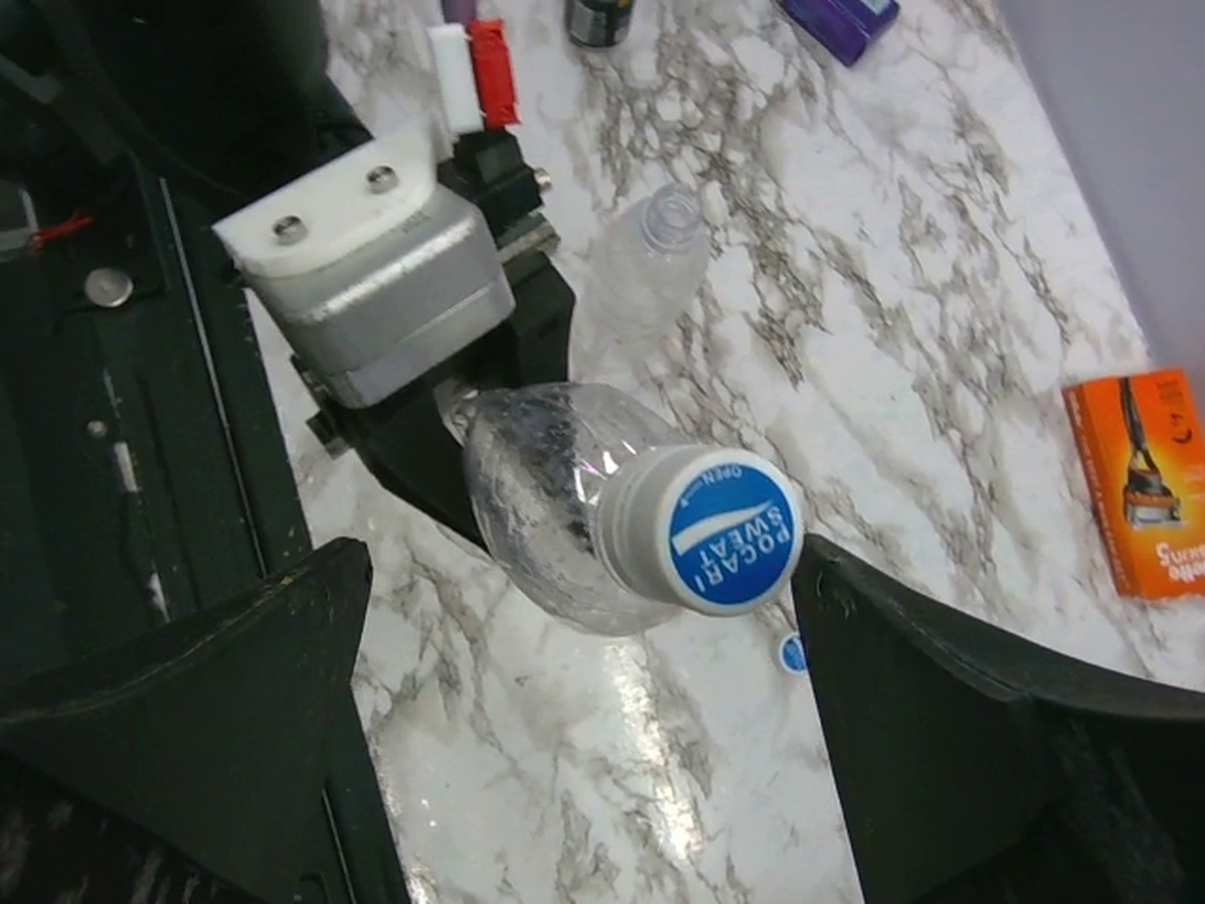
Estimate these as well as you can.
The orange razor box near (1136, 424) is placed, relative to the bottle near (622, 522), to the right in this shot.
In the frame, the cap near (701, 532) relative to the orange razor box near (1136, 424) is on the left.
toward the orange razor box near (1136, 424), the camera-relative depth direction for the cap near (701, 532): farther
